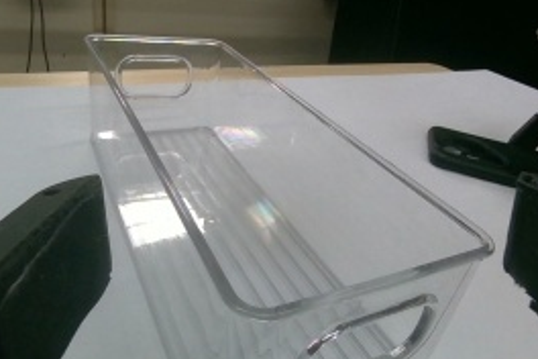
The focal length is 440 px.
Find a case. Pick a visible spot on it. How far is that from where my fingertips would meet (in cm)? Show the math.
Where the fingertips would meet: pixel (301, 194), depth ≈ 11.4 cm
Case: pixel (306, 260), depth ≈ 24.0 cm
Forward = object depth - fingertip depth = 24.0 - 11.4 = 12.6 cm
Right of the fingertips ≈ 1.4 cm
Down from the fingertips ≈ 4.4 cm
Distance = sqrt(forward^2 + right^2 + down^2) = sqrt(12.6^2 + 1.4^2 + 4.4^2) = 13.4 cm
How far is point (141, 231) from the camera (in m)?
0.201
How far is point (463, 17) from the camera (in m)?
1.422
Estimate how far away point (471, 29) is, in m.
1.403
